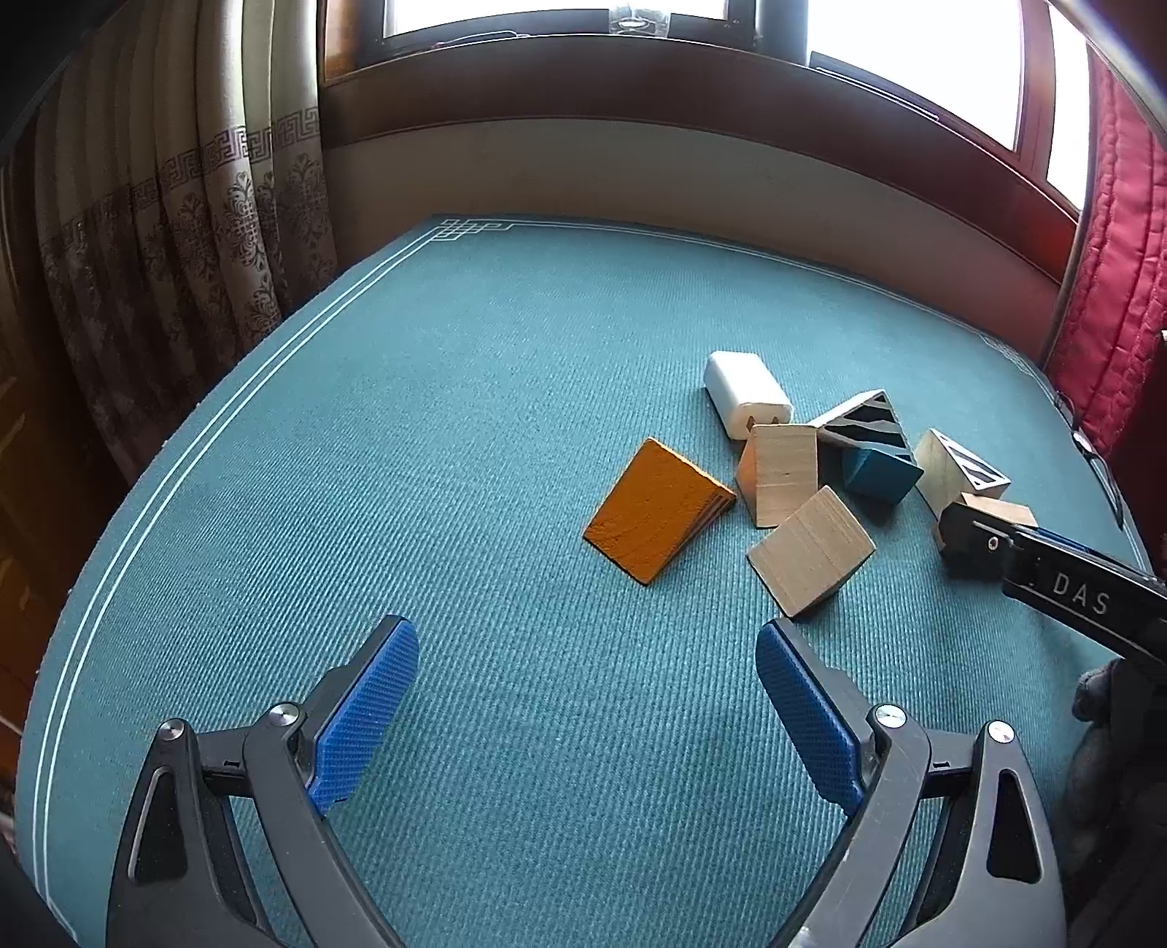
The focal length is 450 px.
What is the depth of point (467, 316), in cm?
25.8
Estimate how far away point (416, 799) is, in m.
0.094
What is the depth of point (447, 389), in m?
0.209
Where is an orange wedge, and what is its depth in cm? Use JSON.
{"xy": [657, 511], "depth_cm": 14.2}
